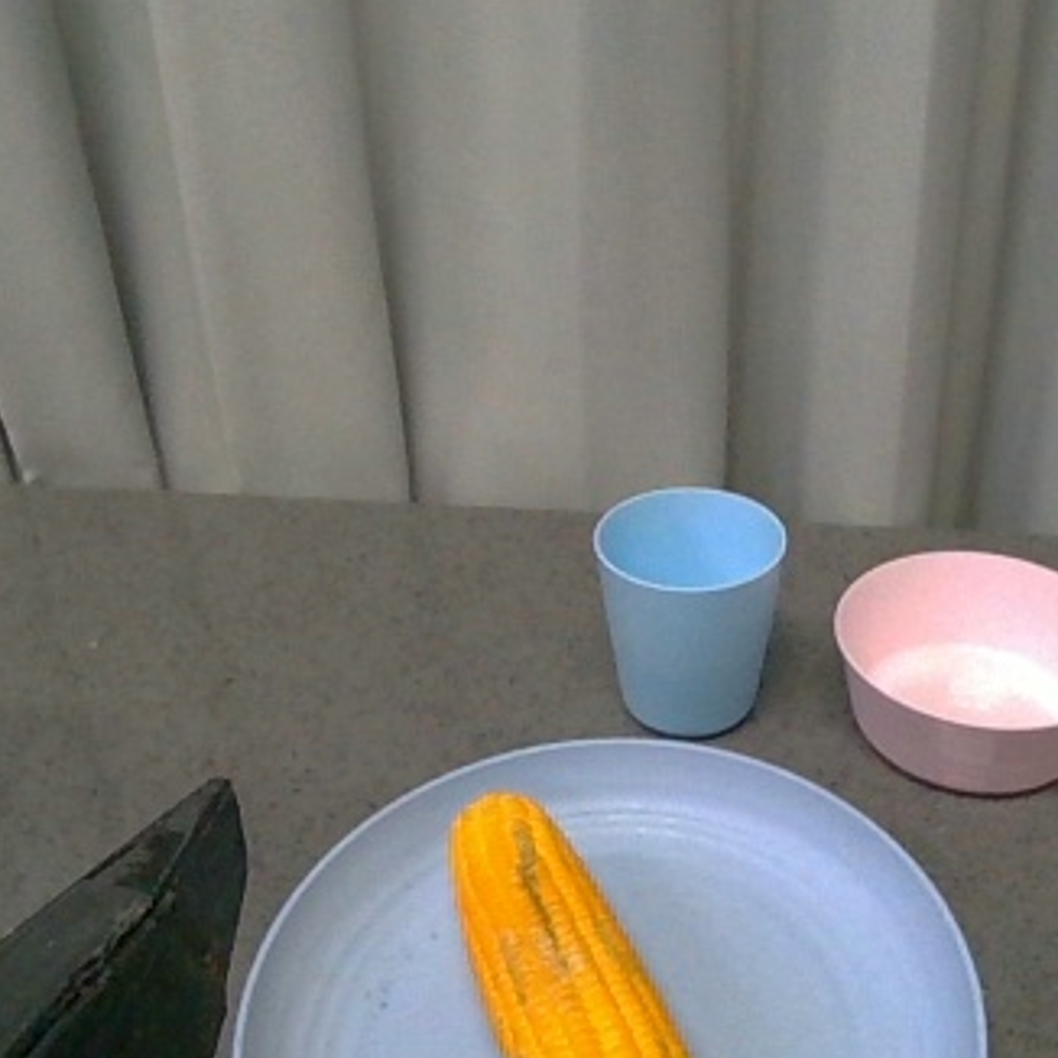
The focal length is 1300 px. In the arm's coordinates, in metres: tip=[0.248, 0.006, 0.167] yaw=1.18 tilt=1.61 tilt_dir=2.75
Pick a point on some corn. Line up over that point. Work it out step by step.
Corn: at (582, 1023)
Spot straight below the gripper: below the image
Gap right in the image ≈ -0.031 m
Gap up in the image ≈ 0.172 m
Image right, in the arm's axes = (cos(yaw), sin(yaw)) = (cos(1.18), sin(1.18)) = (0.381, 0.925)
Image up, in the arm's axes = (-sin(yaw), cos(yaw)) = (-0.925, 0.381)
Move = gap right · image right + gap up · image up = -0.031 · (0.381, 0.925) + 0.172 · (-0.925, 0.381) = (-0.171, 0.037) m
New position = tip + move = (0.248, 0.006) + (-0.171, 0.037) = (0.077, 0.043) m
Distance to move = √((-0.171)² + 0.037²) = 0.175 m
Already lined up (within 0.02 m)? 0.175 ≥ 0.02, so no
